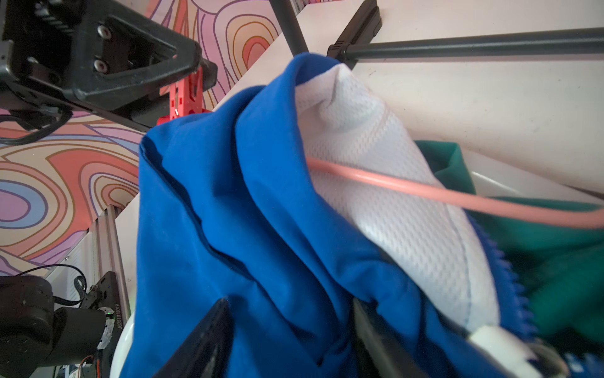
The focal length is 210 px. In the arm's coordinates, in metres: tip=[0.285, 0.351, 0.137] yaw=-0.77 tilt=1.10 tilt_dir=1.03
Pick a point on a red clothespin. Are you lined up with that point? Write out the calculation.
Red clothespin: at (186, 98)
Spot straight below the gripper: (350, 325)
Gap right in the picture ≈ -0.067 m
Gap up in the picture ≈ 0.125 m
Picture right, in the arm's axes = (cos(yaw), sin(yaw)) = (cos(-0.77), sin(-0.77)) = (0.718, -0.696)
Picture up, in the arm's axes = (-sin(yaw), cos(yaw)) = (0.696, 0.718)
Move = gap right · picture right + gap up · picture up = -0.067 · (0.718, -0.696) + 0.125 · (0.696, 0.718) = (0.039, 0.136) m
Goal = tip + move = (0.285, 0.351) + (0.039, 0.136) = (0.324, 0.487) m
Length of the move = √(0.039² + 0.136²) = 0.141 m
Lined up (within 0.02 m)? 0.141 ≥ 0.02, so no
